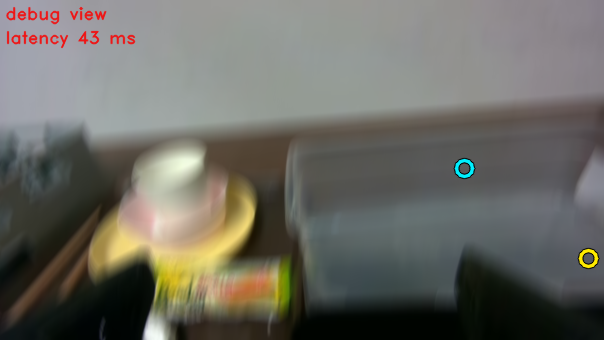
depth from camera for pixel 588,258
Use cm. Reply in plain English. About 24cm.
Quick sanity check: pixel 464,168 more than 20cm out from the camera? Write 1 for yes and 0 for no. 1
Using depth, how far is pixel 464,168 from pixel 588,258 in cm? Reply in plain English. Just about 13cm.
